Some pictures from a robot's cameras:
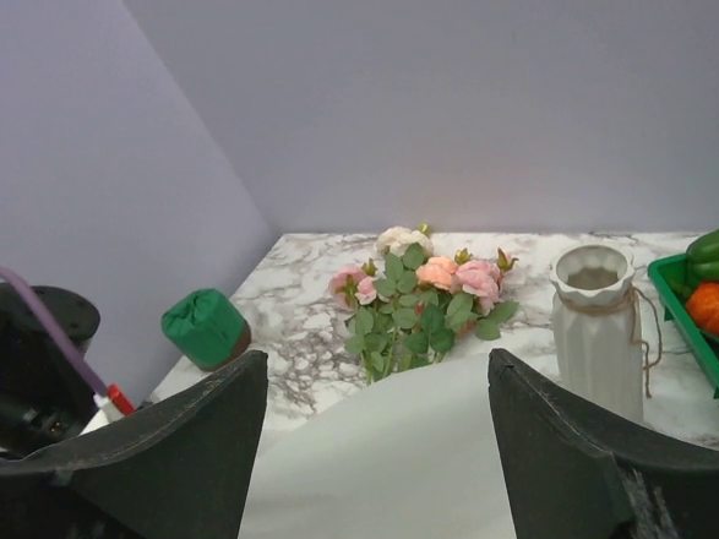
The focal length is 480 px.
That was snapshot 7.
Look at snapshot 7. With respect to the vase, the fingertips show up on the left side of the frame.
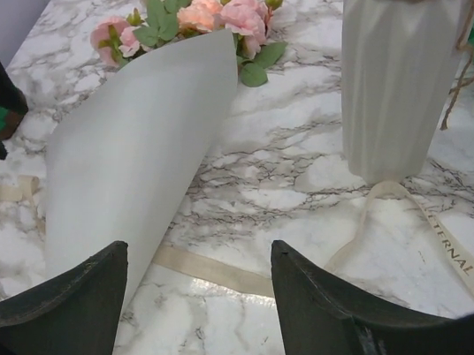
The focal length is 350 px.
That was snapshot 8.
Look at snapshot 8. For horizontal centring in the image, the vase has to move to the left.
